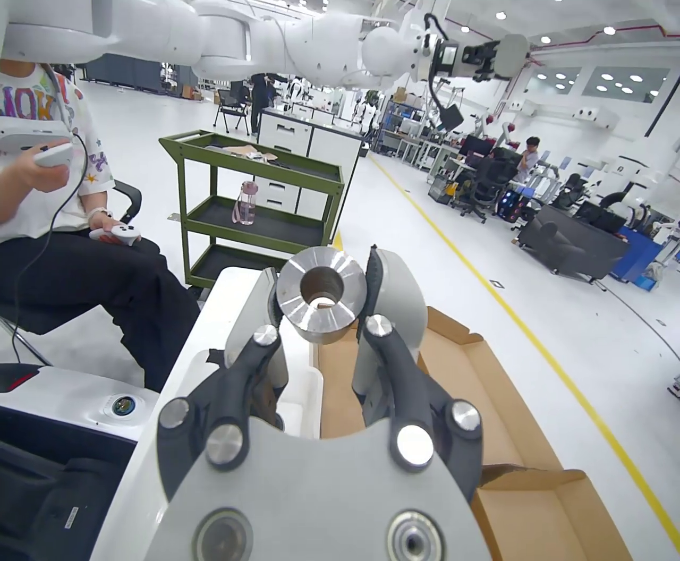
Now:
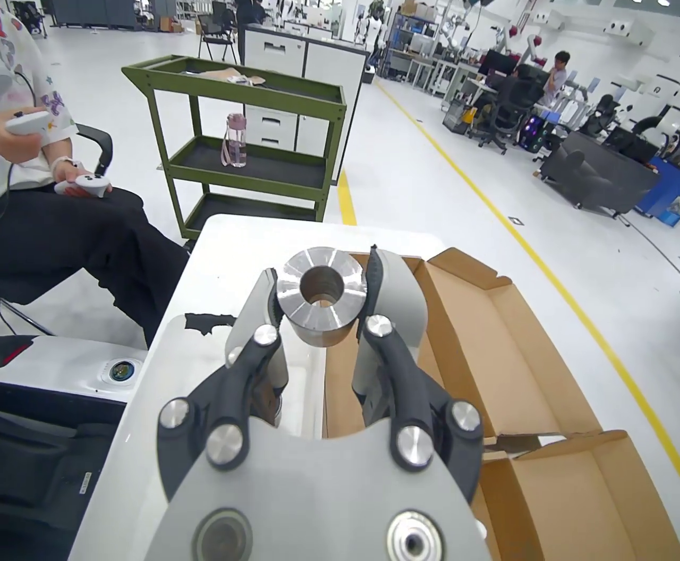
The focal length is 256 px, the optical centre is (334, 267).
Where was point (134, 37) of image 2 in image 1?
[157, 100]
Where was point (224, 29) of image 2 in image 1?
[240, 102]
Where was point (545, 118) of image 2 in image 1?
[520, 193]
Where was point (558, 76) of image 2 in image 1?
[530, 157]
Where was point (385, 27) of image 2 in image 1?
[379, 112]
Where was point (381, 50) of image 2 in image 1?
[374, 130]
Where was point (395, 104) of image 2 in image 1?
[387, 175]
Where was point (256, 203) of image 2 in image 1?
[258, 256]
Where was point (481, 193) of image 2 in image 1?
[464, 256]
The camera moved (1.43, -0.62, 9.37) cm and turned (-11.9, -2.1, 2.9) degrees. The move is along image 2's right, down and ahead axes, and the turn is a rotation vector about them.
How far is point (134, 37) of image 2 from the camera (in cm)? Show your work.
Match in image 1: (157, 100)
Lens distortion: too large to triangulate
Depth by eye ≈ 402.2 cm
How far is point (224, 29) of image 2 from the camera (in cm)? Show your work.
Match in image 1: (240, 102)
Lens distortion: too large to triangulate
Depth by eye ≈ 356.8 cm
